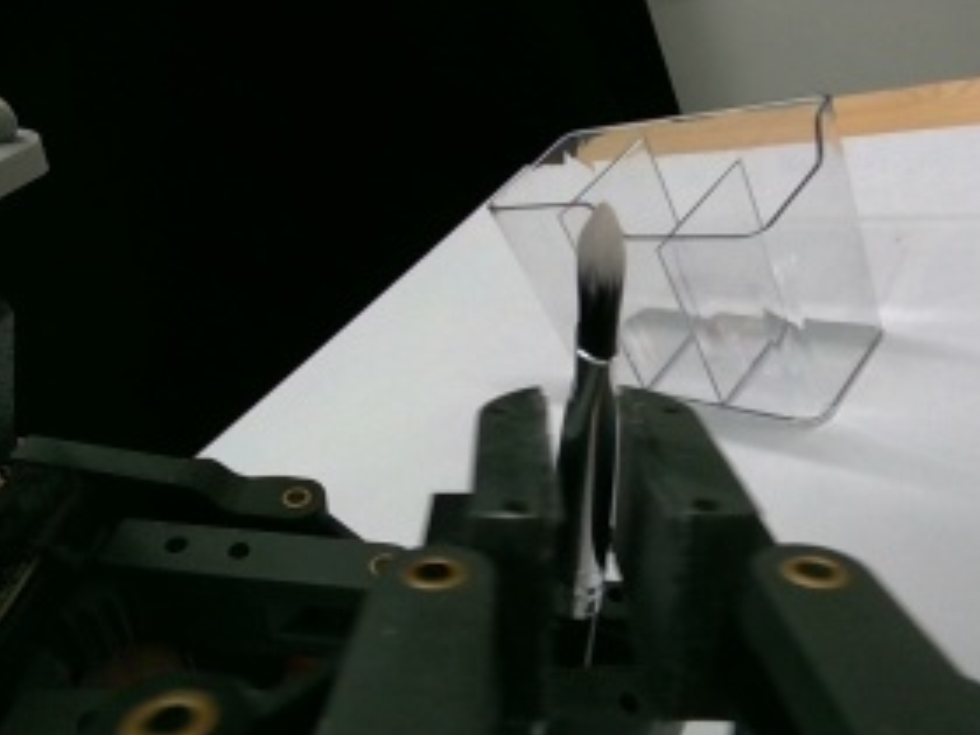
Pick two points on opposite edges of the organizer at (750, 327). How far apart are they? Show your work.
Real span ~ 11.3 cm
Edges: (663, 122), (703, 399)
Apparent span = sqrt((703 - 663)**2 + (399 - 122)**2) = 280 px
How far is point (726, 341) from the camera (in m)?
0.28
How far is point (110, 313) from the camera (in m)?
1.01
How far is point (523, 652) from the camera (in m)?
0.08
